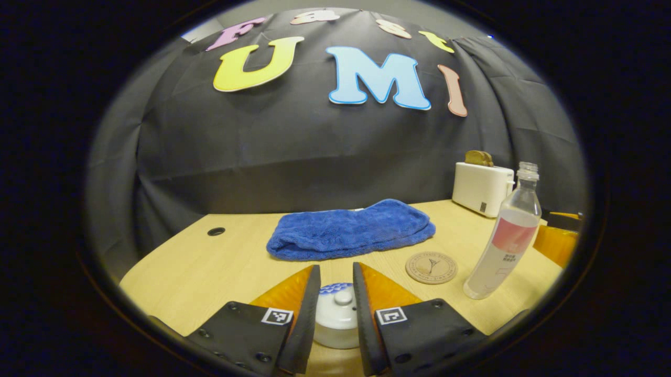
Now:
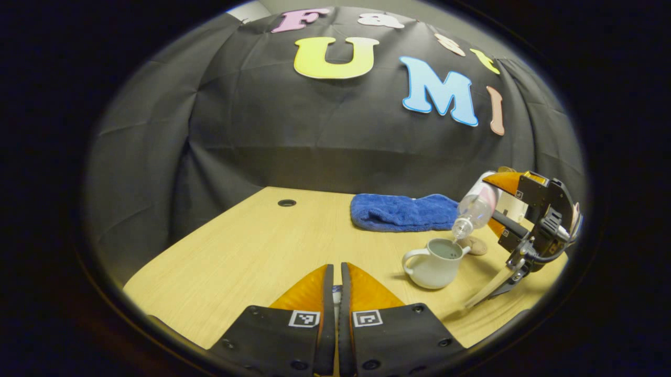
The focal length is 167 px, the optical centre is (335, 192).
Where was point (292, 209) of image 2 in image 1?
[219, 237]
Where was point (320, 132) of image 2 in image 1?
[240, 149]
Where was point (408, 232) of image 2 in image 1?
[336, 258]
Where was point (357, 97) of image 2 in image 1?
[278, 102]
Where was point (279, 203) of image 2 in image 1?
[209, 232]
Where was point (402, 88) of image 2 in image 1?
[329, 81]
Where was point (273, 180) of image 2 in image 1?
[212, 207]
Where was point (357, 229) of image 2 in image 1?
[272, 259]
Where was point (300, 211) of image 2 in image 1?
[224, 240]
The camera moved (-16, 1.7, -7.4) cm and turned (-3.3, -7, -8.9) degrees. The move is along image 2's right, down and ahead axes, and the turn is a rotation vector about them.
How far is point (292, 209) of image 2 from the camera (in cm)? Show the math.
In image 1: (219, 237)
Lens distortion: too large to triangulate
Depth ≈ 47.1 cm
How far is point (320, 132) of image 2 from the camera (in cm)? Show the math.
In image 1: (240, 149)
Lens distortion: too large to triangulate
Depth ≈ 55.5 cm
